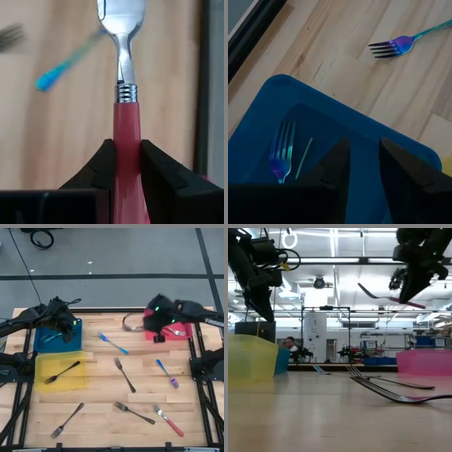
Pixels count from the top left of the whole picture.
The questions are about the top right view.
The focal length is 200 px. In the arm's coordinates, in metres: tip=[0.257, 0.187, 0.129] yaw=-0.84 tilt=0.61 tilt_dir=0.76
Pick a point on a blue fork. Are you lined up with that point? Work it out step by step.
Blue fork: pixel (281, 152)
Going straight down, the gripper lands at: (362, 159)
Gap right in the image ≈ -0.093 m
Gap up in the image ≈ 0.006 m
Image right, in the arm's axes = (cos(yaw), sin(yaw)) = (cos(-0.84), sin(-0.84)) = (0.667, -0.745)
Image up, in the arm's axes = (-sin(yaw), cos(yaw)) = (0.745, 0.667)
Move = gap right × image right + gap up × image up = -0.093 × (0.667, -0.745) + 0.006 × (0.745, 0.667) = (-0.058, 0.073) m
Goal = tip + move = (0.257, 0.187) + (-0.058, 0.073) = (0.199, 0.260) m
Length of the move = √((-0.058)² + 0.073²) = 0.093 m
Lined up (within 0.02 m)? 0.093 ≥ 0.02, so no
